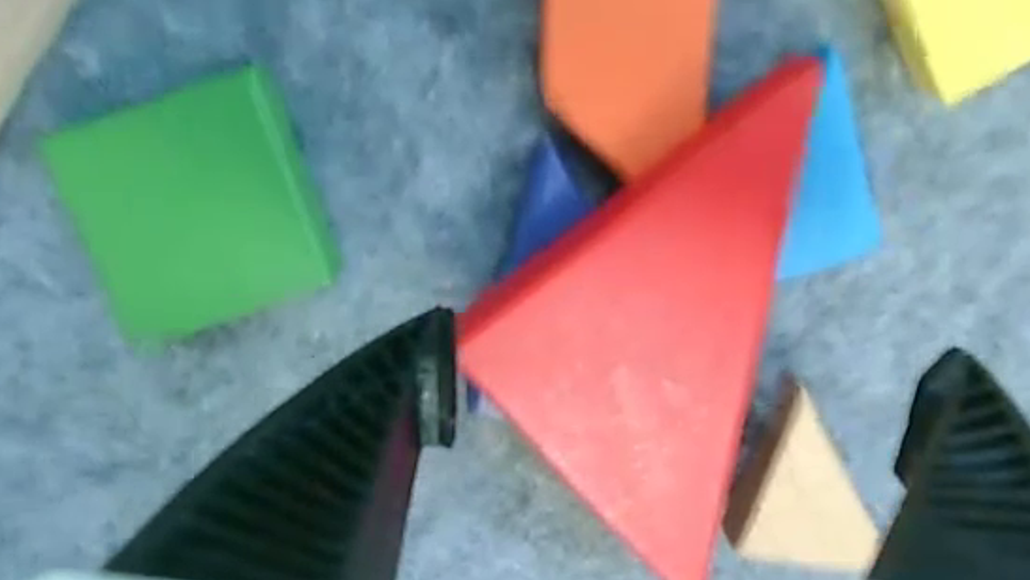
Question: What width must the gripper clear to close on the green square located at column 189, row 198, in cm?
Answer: Roughly 3.5 centimeters.

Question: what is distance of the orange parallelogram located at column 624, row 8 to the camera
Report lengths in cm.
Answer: I'd estimate 12.3 centimeters.

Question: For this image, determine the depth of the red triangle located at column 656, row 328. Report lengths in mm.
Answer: It's about 130 millimeters away.

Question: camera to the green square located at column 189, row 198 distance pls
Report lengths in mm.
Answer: Depth: 128 millimeters.

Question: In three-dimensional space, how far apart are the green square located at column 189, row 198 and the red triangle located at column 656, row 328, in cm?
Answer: 7.3 centimeters

